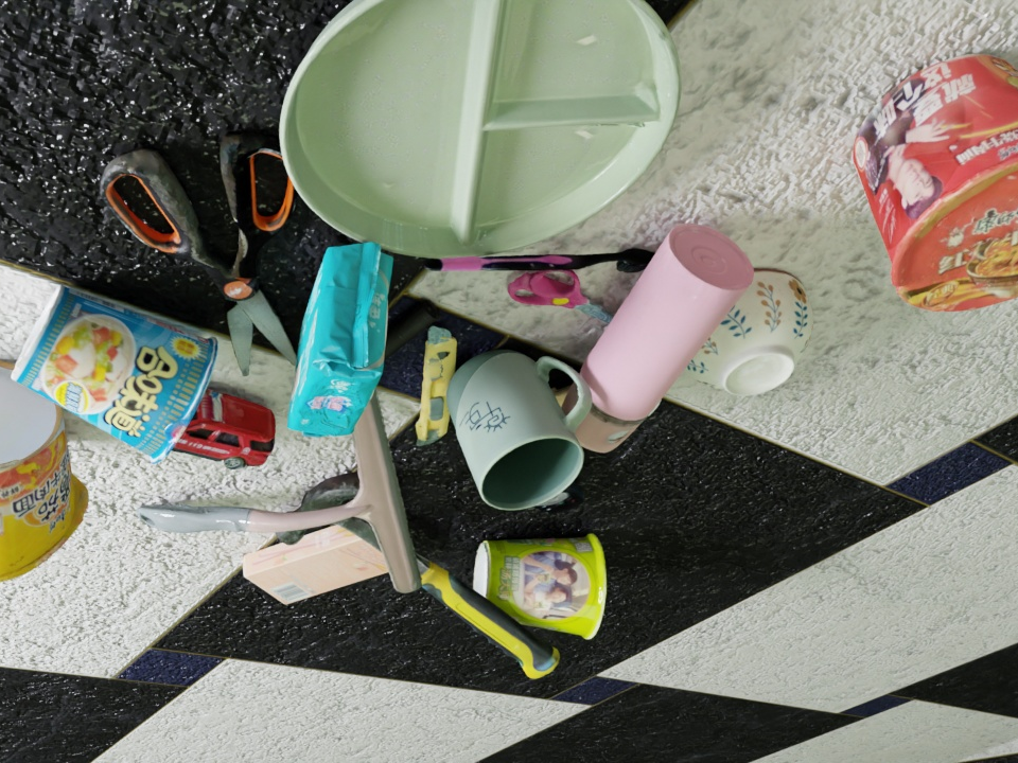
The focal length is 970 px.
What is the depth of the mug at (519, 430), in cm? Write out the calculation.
Endpoints: (515, 351), (515, 510)
Real size ≈ 12.4 cm
Apparent size = 510 - 351 = 159 px
Depth = focal length × real size / apparent size = 970 × 12.4 / 159 = 75.6 cm
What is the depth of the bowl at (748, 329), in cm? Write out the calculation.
Endpoints: (795, 276), (717, 389)
Real size ≈ 10.8 cm
Apparent size = √((795 - 717)² + (389 - 276)²) = 137 px
Depth = focal length × real size / apparent size = 970 × 10.8 / 137 = 76.5 cm
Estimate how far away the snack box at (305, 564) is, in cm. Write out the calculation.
Endpoints: (253, 583), (373, 546)
Real size ≈ 12.9 cm
Apparent size = √((373 - 253)² + (583 - 546)²) = 126 px
Depth = focal length × real size / apparent size = 970 × 12.9 / 126 = 99.3 cm
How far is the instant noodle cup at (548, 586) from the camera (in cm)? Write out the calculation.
Endpoints: (472, 586), (607, 586)
Real size ≈ 14.3 cm
Apparent size = 607 - 472 = 135 px
Depth = focal length × real size / apparent size = 970 × 14.3 / 135 = 102.7 cm
